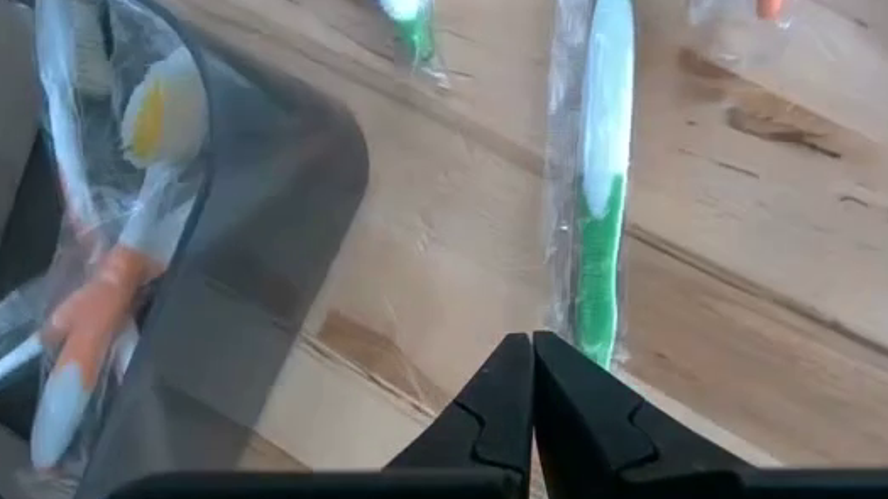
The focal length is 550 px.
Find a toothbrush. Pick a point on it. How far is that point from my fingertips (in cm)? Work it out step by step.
Where the fingertips would meet: at (538, 349), depth ≈ 10.9 cm
Toothbrush: at (608, 73), depth ≈ 14.9 cm
Ahead = object depth - fingertip depth = 14.9 - 10.9 = 4.0 cm
Right of the fingertips ≈ 2.3 cm
Down from the fingertips ≈ -6.8 cm
Total distance = sqrt(ahead^2 + right^2 + down^2) = sqrt(4.0^2 + 2.3^2 + (-6.8)^2) = 8.2 cm
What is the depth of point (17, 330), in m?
0.18
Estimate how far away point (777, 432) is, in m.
0.16
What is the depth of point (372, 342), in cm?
18.1
